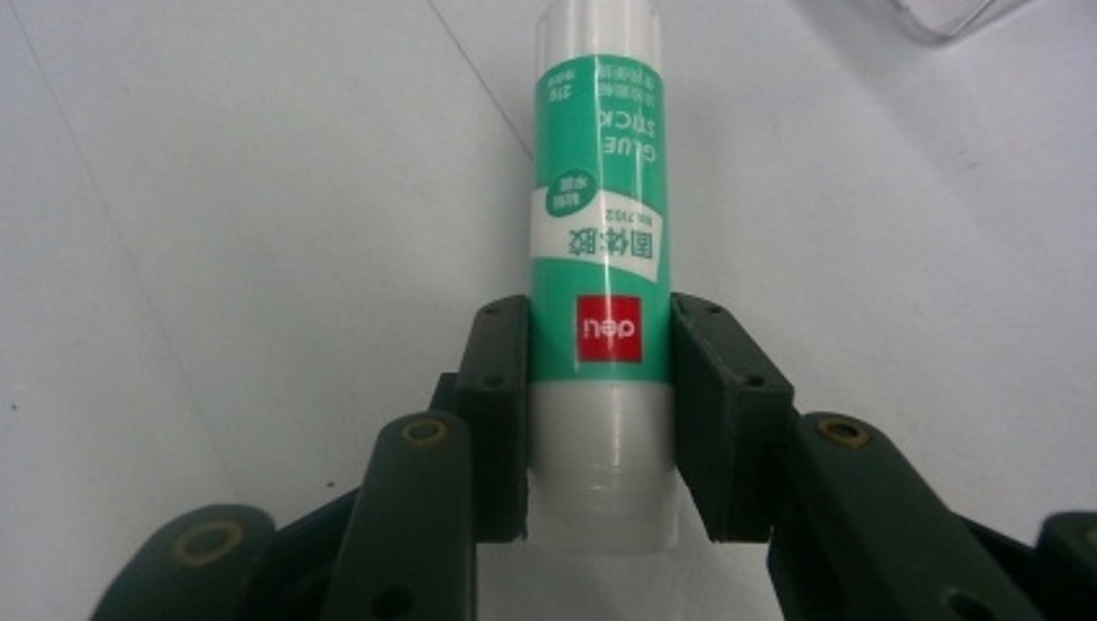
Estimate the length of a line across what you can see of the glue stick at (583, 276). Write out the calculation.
Actual size ≈ 2.0 cm
Endpoints: (531, 278), (669, 275)
Size in pixels = √((669 − 531)² + (278 − 275)²) = 138 px
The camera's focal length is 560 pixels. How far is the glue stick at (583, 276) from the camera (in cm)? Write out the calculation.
Depth = focal length × actual size ÷ size in pixels = 560 × 2.0 ÷ 138 = 8.1 cm
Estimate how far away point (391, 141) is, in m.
0.133
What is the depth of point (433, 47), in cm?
13.8
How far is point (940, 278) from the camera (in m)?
0.124
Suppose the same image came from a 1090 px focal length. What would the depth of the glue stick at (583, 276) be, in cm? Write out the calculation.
Depth = focal length × actual size ÷ size in pixels = 1090 × 2.0 ÷ 138 = 15.8 cm
